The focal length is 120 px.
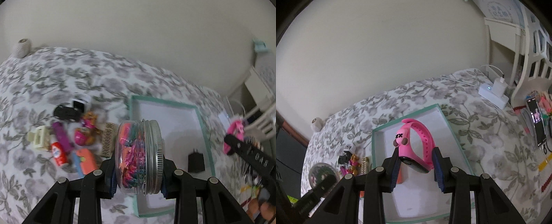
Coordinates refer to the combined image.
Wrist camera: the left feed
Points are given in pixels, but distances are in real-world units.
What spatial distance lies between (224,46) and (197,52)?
15.0 cm

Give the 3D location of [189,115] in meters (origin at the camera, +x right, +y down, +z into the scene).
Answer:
(0.174, 0.012, 0.382)

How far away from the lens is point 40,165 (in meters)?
0.175

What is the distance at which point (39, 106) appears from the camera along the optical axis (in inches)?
9.75

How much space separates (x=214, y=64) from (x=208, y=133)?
0.353m

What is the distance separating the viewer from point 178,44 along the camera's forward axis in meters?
0.434

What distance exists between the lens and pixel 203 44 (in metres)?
0.408

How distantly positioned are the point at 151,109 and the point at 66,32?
0.535 metres

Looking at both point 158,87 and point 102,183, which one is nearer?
point 102,183

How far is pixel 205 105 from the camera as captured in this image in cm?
45.7

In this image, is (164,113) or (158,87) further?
(158,87)

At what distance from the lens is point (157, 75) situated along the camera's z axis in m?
0.467

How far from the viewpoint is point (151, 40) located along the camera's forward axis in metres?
0.433

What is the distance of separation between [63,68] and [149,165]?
1.440ft

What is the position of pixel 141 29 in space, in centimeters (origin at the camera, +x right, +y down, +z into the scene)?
(1.5, -33.7, 40.1)

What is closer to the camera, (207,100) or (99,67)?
(99,67)

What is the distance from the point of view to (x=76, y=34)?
1.342 ft
